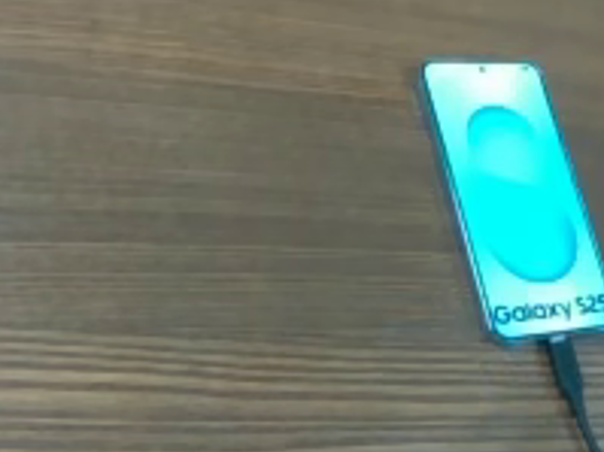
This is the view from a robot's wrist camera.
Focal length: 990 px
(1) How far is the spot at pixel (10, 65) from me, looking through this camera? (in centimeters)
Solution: 42.1 cm
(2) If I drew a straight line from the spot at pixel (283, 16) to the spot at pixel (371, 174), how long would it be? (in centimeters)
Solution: 8.8 cm
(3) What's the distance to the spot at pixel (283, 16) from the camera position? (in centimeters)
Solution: 47.6 cm
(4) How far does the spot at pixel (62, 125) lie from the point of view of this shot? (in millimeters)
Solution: 415 mm
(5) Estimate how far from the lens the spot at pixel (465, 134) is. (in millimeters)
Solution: 473 mm
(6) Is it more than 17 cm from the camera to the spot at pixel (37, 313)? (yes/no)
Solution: yes
